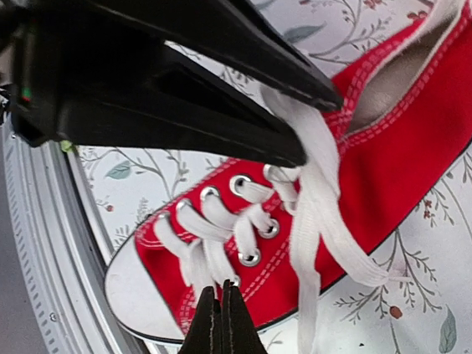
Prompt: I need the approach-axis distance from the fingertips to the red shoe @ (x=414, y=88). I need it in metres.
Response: approximately 0.04 m

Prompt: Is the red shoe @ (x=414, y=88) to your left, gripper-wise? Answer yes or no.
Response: no

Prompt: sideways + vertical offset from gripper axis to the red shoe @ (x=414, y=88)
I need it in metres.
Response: right: 0.08 m, then up: 0.07 m

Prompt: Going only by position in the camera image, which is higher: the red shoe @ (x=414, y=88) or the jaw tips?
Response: the red shoe @ (x=414, y=88)

